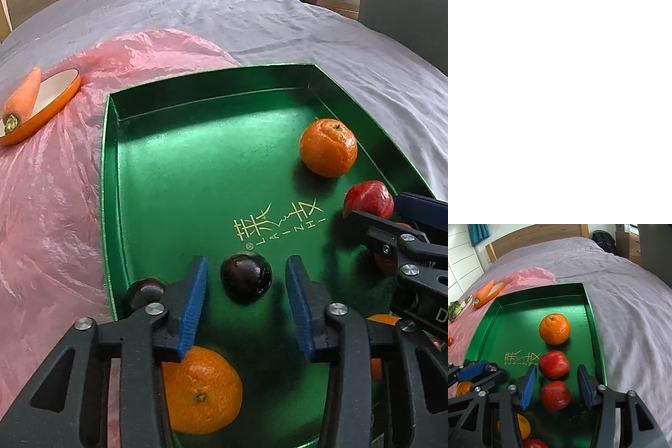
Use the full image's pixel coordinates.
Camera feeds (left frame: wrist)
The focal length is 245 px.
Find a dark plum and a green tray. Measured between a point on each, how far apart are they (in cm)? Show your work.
Dark plum: at (246, 277), depth ≈ 11.6 cm
Green tray: at (172, 170), depth ≈ 17.6 cm
Gap in the image plane ≈ 8.1 cm
Depth gap = 17.6 - 11.6 = 6.0 cm
Total distance = sqrt(gap in the image plane^2 + depth gap^2) = sqrt(8.1^2 + 6.0^2) = 10.1 cm
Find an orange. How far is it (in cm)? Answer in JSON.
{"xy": [201, 388], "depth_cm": 7.2}
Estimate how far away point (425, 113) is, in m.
0.237
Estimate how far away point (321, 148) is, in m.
0.157
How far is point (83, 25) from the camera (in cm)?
51.1
